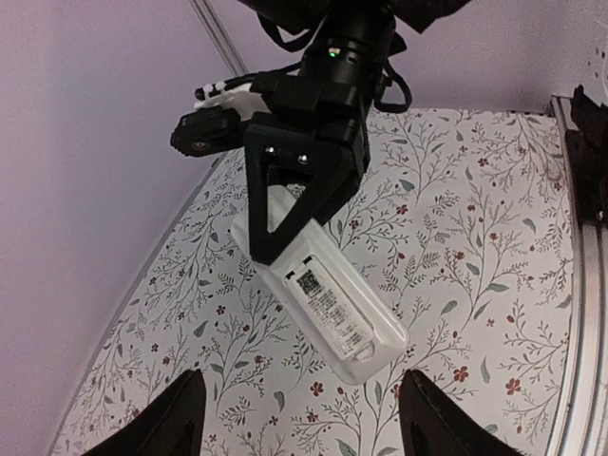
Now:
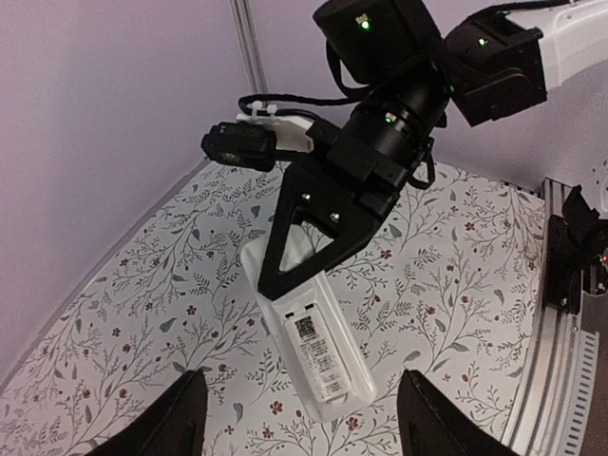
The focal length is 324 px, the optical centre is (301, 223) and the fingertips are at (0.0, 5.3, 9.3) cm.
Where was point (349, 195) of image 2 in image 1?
[310, 133]
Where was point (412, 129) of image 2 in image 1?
[362, 56]
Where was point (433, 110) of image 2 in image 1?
[380, 33]
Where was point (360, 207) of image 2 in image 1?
[323, 140]
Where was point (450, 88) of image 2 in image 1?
[388, 7]
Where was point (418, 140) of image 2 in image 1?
[373, 64]
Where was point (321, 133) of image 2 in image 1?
[261, 83]
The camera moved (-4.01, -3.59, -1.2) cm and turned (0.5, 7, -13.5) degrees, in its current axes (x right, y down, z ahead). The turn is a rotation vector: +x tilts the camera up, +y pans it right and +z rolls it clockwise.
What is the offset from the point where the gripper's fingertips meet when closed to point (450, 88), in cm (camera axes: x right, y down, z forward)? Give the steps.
Same point in image 1: (388, 7)
Lens distortion: large, but it has little effect on this depth
With the camera's turn undone = (388, 7) rotated by (-0.5, -7, 13.5) degrees = (392, 39)
Disparity in x = 392 − 450 = -58 px
Pixels from centre = 392 − 301 = 91 px
Depth = (focal length × move right − pixels from centre × move ahead) ÷ disparity = (324 × (-4.01) − 91 × (-1.2)) ÷ (-58) = (-1299.24 − (-109.2)) ÷ (-58) = -1190.04 ÷ (-58) = 20.5 cm
Right of the camera ≈ 10.9 cm
Down from the camera ≈ -9.8 cm
From the fingertips = (right, down, depth) − fingertips = (10.9, -9.8, 20.5) − (0.0, 5.3, 9.3) = (10.9, -15.1, 11.2) cm
If I closed now, would that point be between the fingertips? no
